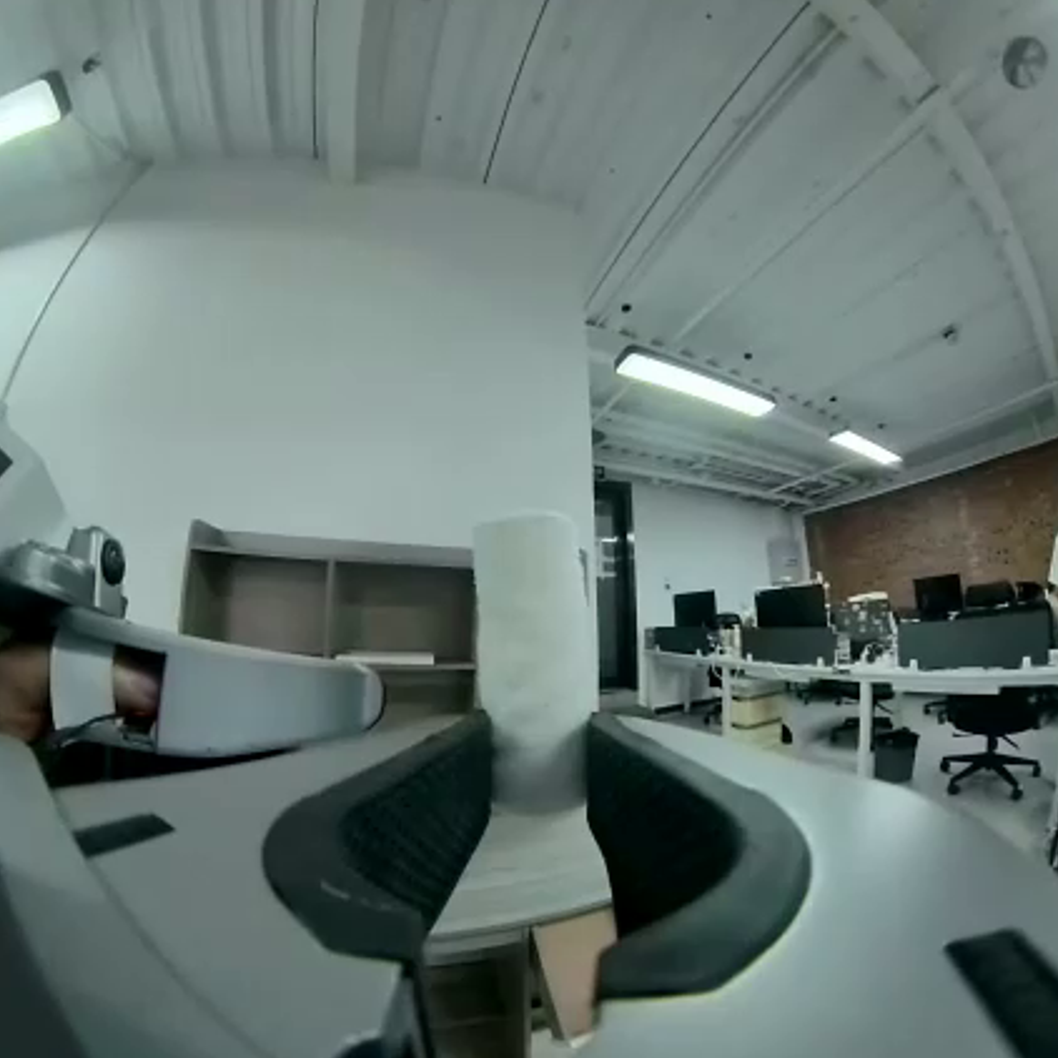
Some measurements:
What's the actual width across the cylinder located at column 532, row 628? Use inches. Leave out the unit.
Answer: 1.3
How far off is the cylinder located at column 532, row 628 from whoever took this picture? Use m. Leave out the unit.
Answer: 0.102
